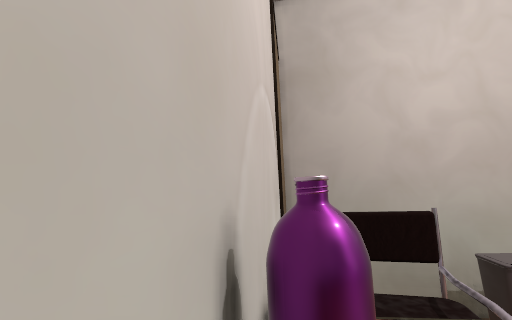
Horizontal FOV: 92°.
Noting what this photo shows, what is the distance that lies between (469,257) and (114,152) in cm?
243.8

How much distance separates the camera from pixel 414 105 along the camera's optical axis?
6.369 ft

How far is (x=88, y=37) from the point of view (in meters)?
0.074

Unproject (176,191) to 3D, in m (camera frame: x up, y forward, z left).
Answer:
(-0.016, 0.124, 0.040)

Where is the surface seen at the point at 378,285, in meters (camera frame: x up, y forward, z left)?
(-0.940, 1.856, -0.917)

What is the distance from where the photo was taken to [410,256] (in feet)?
3.816

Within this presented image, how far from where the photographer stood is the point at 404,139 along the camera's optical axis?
192.8cm

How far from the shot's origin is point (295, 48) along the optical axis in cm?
212.0

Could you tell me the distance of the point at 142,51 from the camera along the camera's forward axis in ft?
0.333

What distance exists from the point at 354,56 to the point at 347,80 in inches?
8.30

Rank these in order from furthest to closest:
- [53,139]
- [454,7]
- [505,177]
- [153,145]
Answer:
[454,7]
[505,177]
[153,145]
[53,139]

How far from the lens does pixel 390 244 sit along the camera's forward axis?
3.901 feet

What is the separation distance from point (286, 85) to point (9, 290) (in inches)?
85.63

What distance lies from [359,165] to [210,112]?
6.447 feet

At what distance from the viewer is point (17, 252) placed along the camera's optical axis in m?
0.052

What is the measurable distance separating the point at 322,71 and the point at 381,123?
2.090 ft

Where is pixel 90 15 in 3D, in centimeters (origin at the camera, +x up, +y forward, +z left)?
(4.4, 7.5, 5.0)

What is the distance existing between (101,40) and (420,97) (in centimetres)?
233.6

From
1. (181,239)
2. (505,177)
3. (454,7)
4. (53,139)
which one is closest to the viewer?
(53,139)

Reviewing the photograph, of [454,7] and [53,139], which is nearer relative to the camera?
[53,139]

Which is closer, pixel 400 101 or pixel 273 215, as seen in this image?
pixel 273 215

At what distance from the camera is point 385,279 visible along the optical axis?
185.3 cm

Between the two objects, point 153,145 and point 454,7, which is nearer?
point 153,145
